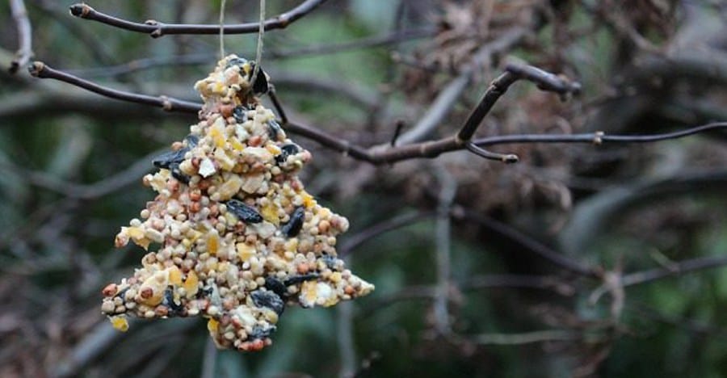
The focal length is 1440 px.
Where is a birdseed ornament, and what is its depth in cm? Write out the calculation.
Position in the image: (232, 224)
Endpoints: (222, 346), (246, 62)
Size in the image = sqrt((246 - 222)**2 + (346 - 62)**2) = 285 px
True size ~ 8.5 cm
Distance from the camera = focal length * true size / size in the image = 1440 * 8.5 / 285 = 42.9 cm
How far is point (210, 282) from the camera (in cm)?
42.8
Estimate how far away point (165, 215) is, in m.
0.429
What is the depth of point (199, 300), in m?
0.427
